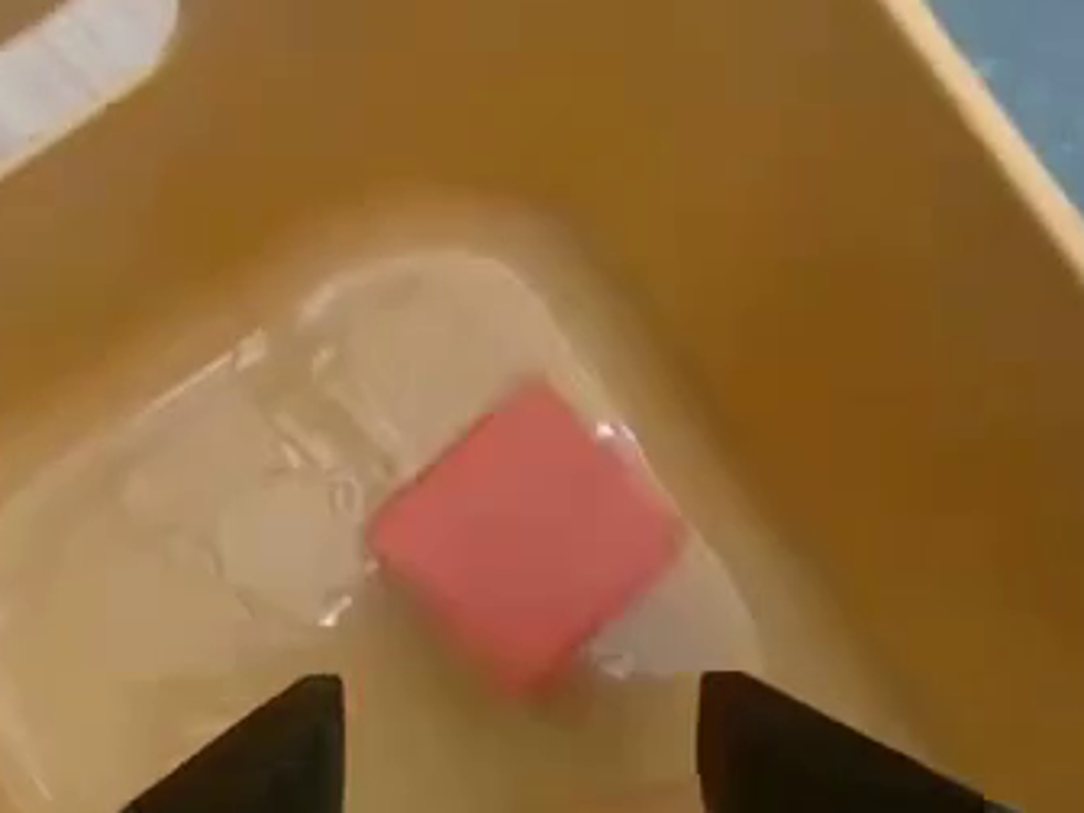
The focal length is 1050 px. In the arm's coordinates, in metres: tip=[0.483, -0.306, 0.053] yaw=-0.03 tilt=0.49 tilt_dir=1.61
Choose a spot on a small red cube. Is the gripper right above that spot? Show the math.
Small red cube: at (521, 543)
Going straight down, the gripper lands at: (503, 704)
Offset right in the image: about 0.000 m
Offset up in the image: about 0.020 m
Image right, in the arm's axes = (cos(yaw), sin(yaw)) = (cos(-0.03), sin(-0.03)) = (1.000, -0.030)
Image up, in the arm's axes = (-sin(yaw), cos(yaw)) = (0.030, 1.000)
Move = offset right * image right + offset up * image up = 0.000 * (1.000, -0.030) + 0.020 * (0.030, 1.000) = (0.001, 0.020) m
New position = tip + move = (0.483, -0.306) + (0.001, 0.020) = (0.484, -0.286) m
Length of the move = sqrt(0.001^2 + 0.020^2) = 0.02002 m
Lined up (within 0.02 m)? 0.02002 >= 0.02, so no
